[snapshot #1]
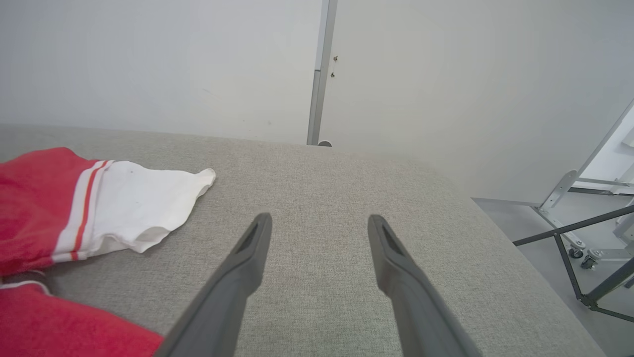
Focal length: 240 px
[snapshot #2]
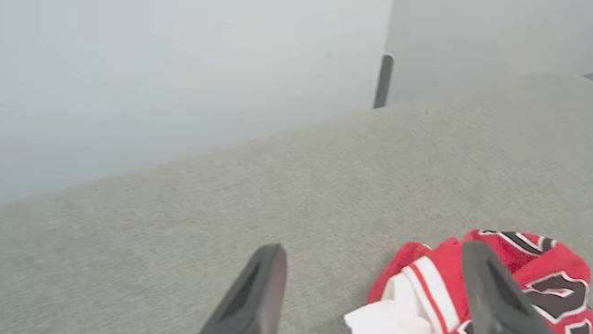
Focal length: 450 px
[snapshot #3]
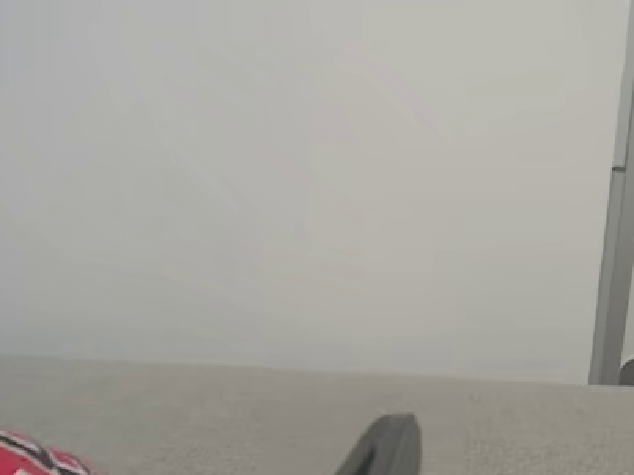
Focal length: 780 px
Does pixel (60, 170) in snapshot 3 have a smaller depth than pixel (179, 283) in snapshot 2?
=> No
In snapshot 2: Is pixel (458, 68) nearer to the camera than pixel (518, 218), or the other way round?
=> pixel (518, 218)
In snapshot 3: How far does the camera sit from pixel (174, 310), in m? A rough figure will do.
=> 0.72
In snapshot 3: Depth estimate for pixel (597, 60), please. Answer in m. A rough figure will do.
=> 0.56
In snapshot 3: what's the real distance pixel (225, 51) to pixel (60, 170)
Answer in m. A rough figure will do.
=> 0.17
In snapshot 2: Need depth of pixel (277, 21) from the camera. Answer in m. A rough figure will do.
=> 0.60
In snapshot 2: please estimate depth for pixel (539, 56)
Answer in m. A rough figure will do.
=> 1.00
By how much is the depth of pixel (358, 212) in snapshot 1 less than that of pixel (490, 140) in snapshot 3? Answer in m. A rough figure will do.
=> 0.33
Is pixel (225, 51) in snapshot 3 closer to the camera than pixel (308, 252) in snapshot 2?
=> No
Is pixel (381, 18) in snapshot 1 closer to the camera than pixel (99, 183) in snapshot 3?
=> Yes
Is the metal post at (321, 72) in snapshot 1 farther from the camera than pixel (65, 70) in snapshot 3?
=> No
